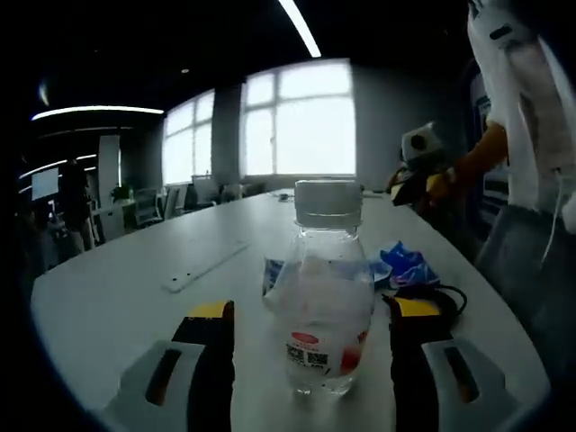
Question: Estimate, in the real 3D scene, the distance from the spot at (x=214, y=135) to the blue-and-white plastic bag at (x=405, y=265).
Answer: ~3.393m

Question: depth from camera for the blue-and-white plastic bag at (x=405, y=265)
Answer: Maybe 0.306m.

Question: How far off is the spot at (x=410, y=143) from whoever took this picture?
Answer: 0.262m from the camera.

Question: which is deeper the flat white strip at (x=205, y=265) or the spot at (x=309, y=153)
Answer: The more distant is the spot at (x=309, y=153).

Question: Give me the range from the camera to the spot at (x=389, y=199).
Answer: I'd say 1.300m.

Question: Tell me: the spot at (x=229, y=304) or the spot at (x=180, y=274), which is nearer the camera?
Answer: Pretty sure it's the spot at (x=229, y=304).

